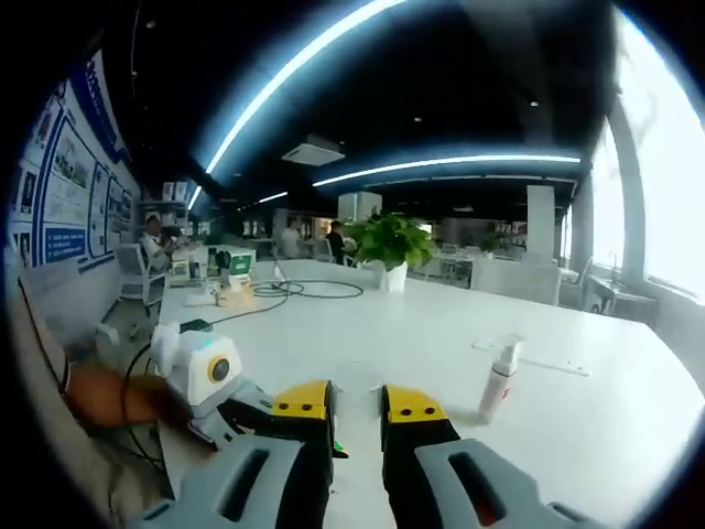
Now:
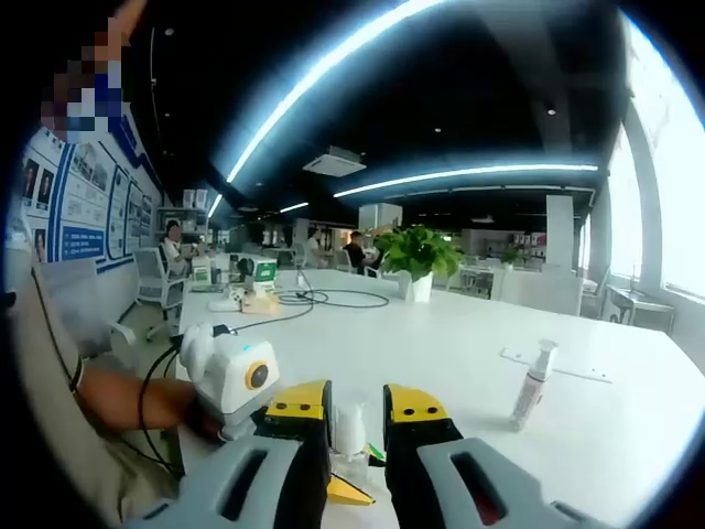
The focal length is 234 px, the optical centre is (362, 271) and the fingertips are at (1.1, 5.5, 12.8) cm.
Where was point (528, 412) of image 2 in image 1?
[494, 406]
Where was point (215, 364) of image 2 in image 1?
[182, 359]
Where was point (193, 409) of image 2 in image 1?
[166, 403]
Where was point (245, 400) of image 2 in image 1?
[209, 393]
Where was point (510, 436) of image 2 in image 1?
[480, 429]
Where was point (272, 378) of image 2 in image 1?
[234, 372]
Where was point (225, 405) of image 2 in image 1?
[191, 397]
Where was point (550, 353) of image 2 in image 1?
[514, 348]
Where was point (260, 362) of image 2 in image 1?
[220, 356]
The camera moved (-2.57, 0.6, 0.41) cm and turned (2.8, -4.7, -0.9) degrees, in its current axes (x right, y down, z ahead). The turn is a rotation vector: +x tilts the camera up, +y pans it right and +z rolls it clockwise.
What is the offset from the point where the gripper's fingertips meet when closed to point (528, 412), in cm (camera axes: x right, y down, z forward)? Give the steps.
Same point in image 1: (494, 406)
Lens distortion: too large to triangulate
Depth by eye: about 19.4 cm
Right of the camera: about 20.4 cm
Down from the camera: about 17.4 cm
From the fingertips = (right, down, depth) - fingertips = (20.4, 17.4, 19.4) - (1.1, 5.5, 12.8) = (19.3, 11.9, 6.6) cm
Is that point where the fingertips would close? no
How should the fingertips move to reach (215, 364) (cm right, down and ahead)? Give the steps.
Same point in image 1: (182, 359)
Lens distortion: too large to triangulate
Depth by eye: about 14.4 cm
Right of the camera: about -11.4 cm
Down from the camera: about 7.1 cm
From the fingertips = (right, down, depth) - fingertips = (-11.4, 7.1, 14.4) - (1.1, 5.5, 12.8) = (-12.5, 1.6, 1.6) cm
Is that point where the fingertips would close? no
